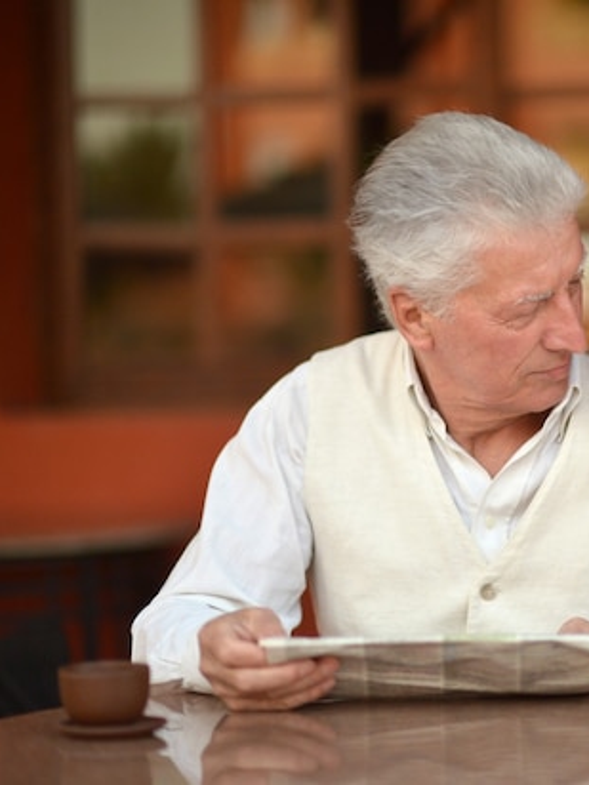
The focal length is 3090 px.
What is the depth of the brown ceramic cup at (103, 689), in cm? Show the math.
Edge pixels: (59, 692), (149, 692)
Physical size ≈ 10.0 cm
Apparent size = 149 − 59 = 90 px
Distance from the camera = focal length × physical size ÷ apparent size = 3090 × 10.0 ÷ 90 = 343.3 cm
